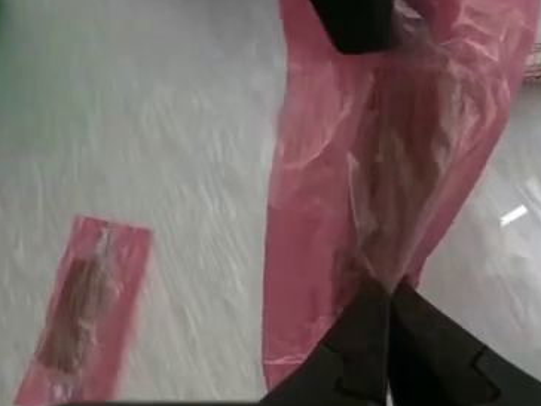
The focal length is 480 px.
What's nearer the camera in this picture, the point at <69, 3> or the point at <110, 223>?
the point at <110, 223>
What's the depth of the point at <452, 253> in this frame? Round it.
21 cm
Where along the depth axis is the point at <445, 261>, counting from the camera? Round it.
22 cm
